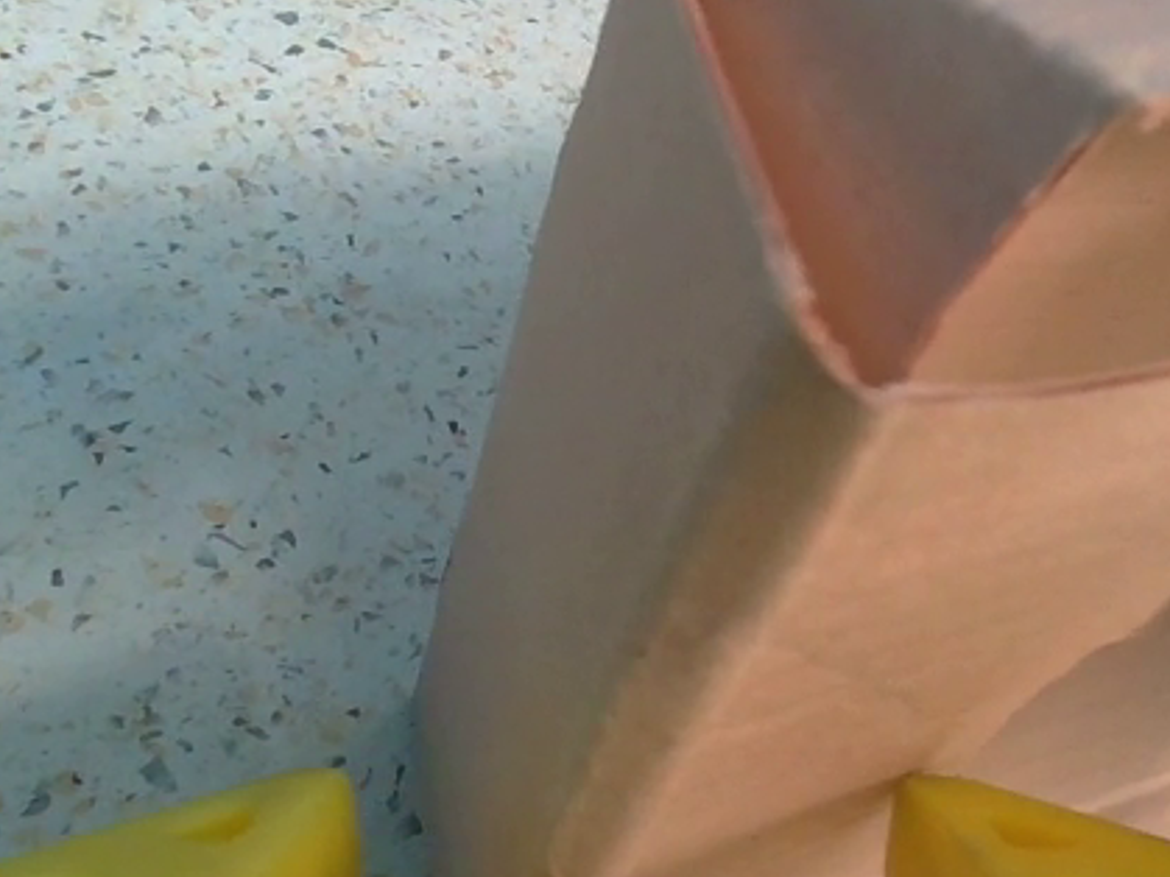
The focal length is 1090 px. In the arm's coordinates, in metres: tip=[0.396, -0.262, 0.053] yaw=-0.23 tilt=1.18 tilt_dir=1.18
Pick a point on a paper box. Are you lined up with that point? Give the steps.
Paper box: at (992, 244)
Where the gripper would land, going straight down: (620, 830)
Gap right in the picture ≈ -0.009 m, ignoring height (the point only appears right of the landing spot because of the viewpoint)
Gap up in the picture ≈ 0.002 m
Picture right, in the arm's axes = (cos(yaw), sin(yaw)) = (cos(-0.23), sin(-0.23)) = (0.974, -0.228)
Picture up, in the arm's axes = (-sin(yaw), cos(yaw)) = (0.228, 0.974)
Move = gap right · picture right + gap up · picture up = -0.009 · (0.974, -0.228) + 0.002 · (0.228, 0.974) = (-0.008, 0.004) m
Goal = tip + move = (0.396, -0.262) + (-0.008, 0.004) = (0.388, -0.258) m
Length of the move = √((-0.008)² + 0.004²) = 0.009 m
Lined up (within 0.02 m)? 0.009 < 0.02, so yes
